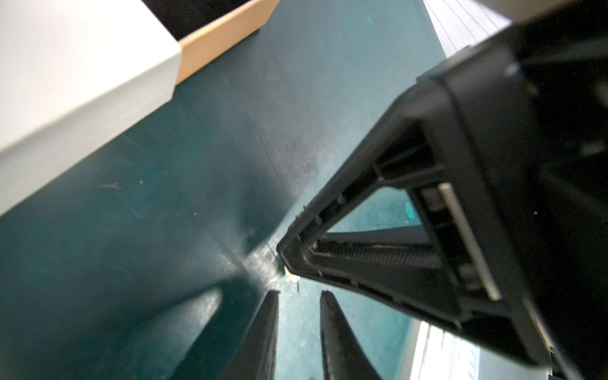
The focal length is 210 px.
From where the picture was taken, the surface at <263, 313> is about 7.8 centimeters away.
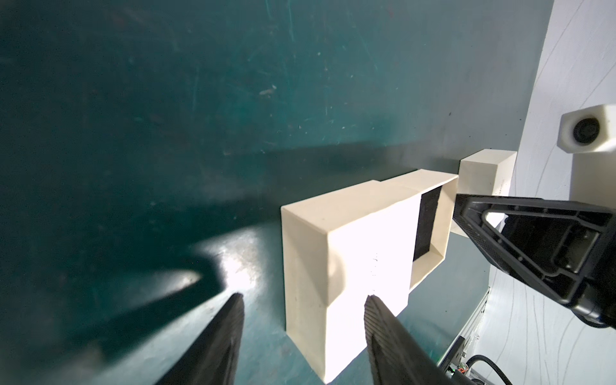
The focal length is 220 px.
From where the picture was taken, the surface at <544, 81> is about 43.8 centimeters away.
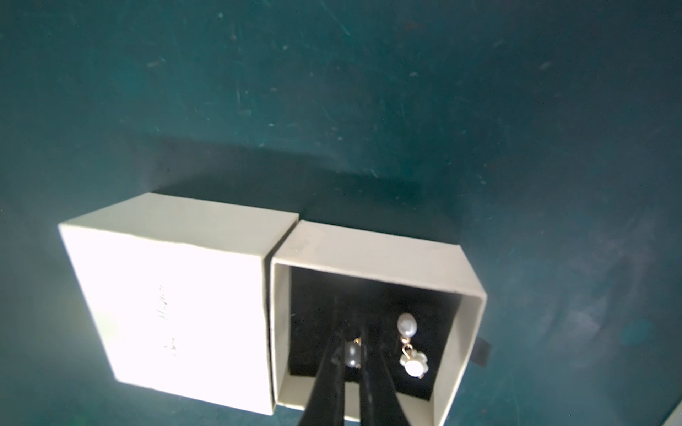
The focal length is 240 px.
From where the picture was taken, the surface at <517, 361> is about 12.5 centimeters away.
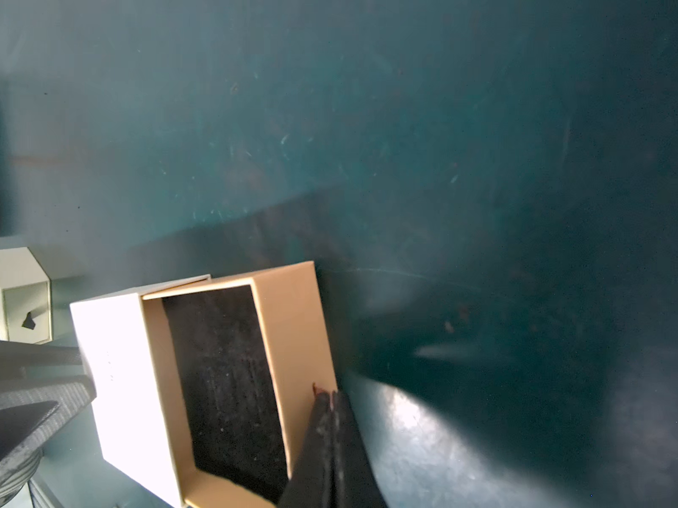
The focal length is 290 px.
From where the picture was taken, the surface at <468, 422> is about 9.4 centimeters away.
